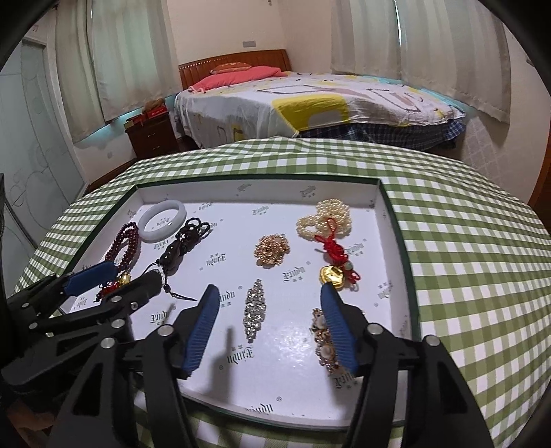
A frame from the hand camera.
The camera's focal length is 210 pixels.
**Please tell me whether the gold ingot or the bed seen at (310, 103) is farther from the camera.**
The bed is further away.

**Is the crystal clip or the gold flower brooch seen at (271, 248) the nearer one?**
The crystal clip is closer to the camera.

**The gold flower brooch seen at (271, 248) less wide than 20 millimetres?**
no

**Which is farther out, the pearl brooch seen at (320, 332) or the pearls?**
The pearls are the farther one.

